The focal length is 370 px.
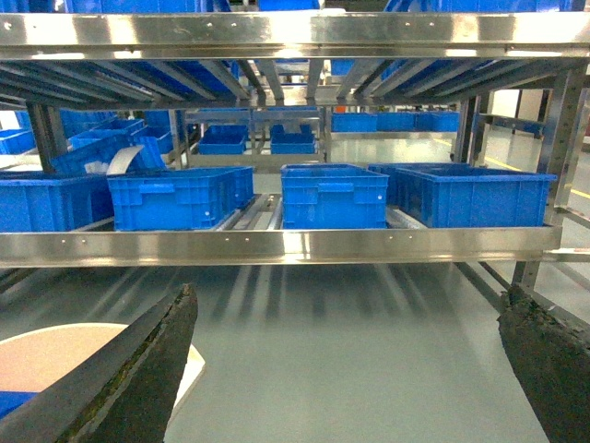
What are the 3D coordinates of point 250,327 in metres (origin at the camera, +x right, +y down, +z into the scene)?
(-0.192, 0.370, 1.394)

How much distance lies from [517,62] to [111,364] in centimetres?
132.9

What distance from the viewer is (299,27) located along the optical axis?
926 millimetres

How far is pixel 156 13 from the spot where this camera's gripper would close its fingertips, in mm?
1069

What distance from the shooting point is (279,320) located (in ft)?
4.696

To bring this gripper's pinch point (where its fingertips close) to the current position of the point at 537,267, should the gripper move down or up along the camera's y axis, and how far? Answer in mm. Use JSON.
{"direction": "down", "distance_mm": 99}

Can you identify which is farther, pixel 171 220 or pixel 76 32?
pixel 171 220

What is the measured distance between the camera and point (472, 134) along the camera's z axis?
1.731 meters

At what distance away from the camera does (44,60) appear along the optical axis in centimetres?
99.3

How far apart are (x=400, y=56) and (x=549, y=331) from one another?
99.6 centimetres

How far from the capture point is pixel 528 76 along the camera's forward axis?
1.164 metres

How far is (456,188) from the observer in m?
1.109

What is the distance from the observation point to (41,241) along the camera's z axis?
1068 mm

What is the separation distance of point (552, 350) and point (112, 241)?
114.7 cm

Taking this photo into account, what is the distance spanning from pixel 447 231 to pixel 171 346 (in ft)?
3.616

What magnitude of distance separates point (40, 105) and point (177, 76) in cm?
78.6

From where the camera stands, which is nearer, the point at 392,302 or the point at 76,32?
the point at 76,32

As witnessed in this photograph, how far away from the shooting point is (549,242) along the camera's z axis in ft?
3.626

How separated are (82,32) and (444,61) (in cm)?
105.5

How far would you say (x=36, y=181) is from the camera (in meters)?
1.071

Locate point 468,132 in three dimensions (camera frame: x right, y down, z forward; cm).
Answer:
(78.6, -45.5, 172.8)

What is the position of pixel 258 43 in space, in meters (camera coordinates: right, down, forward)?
(-0.109, -0.476, 0.944)

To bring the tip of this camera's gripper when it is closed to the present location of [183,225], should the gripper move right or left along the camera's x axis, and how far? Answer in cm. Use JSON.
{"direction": "left", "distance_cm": 39.2}

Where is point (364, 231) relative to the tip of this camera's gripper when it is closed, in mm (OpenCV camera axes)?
(175, -17, 974)

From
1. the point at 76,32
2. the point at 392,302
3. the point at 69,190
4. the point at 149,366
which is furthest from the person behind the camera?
the point at 392,302

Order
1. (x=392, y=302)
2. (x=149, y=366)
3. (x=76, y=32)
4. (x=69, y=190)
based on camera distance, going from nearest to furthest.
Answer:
(x=149, y=366) < (x=76, y=32) < (x=69, y=190) < (x=392, y=302)

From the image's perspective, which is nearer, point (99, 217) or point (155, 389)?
point (155, 389)
